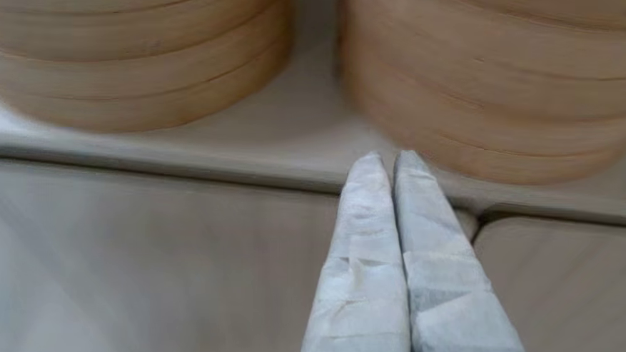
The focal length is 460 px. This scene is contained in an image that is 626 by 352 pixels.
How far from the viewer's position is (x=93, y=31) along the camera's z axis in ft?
0.947

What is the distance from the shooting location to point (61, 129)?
0.357 metres

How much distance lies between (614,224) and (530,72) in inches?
6.35

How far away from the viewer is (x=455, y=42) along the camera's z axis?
9.57 inches

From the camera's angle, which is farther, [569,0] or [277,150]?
[277,150]

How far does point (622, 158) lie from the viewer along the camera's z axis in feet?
1.046

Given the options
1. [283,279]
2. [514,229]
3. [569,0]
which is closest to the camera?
[569,0]

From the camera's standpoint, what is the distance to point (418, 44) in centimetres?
26.1

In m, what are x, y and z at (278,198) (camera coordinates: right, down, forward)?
(-0.025, 0.017, 0.348)

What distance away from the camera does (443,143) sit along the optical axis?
0.960 feet

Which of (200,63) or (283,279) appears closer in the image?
(200,63)

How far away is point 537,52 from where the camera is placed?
0.740 feet

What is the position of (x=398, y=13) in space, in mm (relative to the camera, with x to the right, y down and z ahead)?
(49, -92, 260)

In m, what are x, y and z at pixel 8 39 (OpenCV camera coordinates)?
(-0.188, -0.085, 0.301)

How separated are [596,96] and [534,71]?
41 millimetres

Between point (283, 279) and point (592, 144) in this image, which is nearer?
point (592, 144)

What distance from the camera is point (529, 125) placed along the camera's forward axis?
10.20 inches

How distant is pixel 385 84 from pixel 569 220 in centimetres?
16.5

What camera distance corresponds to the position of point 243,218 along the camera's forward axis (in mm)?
378

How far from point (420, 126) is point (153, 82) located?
0.600 ft

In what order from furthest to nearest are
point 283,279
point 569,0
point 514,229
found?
point 283,279
point 514,229
point 569,0

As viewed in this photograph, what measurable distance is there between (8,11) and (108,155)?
11.2cm

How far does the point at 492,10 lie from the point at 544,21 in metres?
0.025
